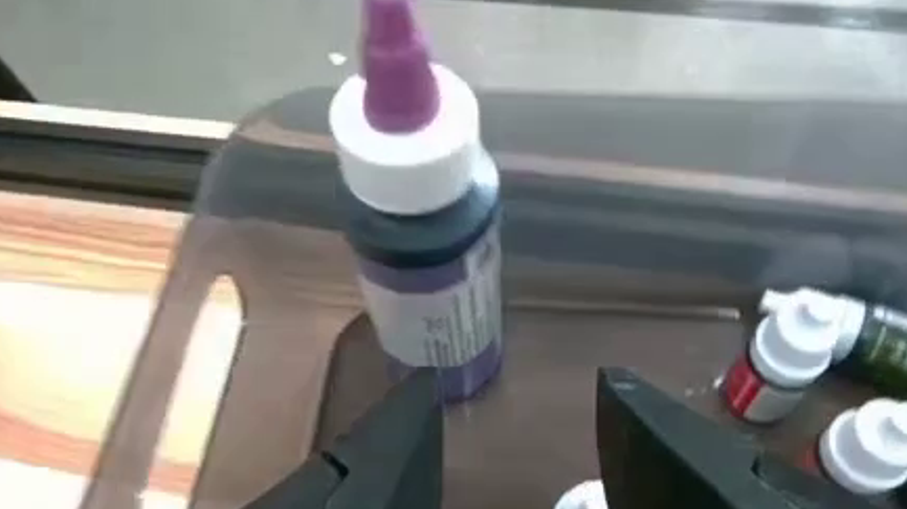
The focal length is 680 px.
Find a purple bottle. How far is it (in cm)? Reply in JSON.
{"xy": [415, 162], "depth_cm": 11.9}
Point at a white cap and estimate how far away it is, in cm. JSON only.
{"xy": [876, 440], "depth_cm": 14.7}
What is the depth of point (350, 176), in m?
0.126
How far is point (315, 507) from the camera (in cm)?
6.2
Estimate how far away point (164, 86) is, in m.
1.508
